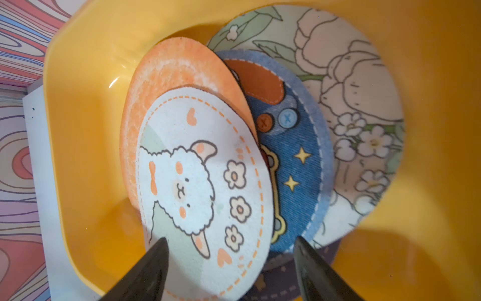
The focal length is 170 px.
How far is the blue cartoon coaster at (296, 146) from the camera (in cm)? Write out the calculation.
Physical size ≈ 13.1 cm
Edge pixels: (263, 54), (310, 239)
Apparent size = sqrt((310 - 263)^2 + (239 - 54)^2) = 191 px
Depth = focal length * physical size / apparent size = 170 * 13.1 / 191 = 11.7 cm
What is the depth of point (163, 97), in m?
0.161
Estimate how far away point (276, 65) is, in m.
0.122
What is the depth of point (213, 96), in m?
0.131
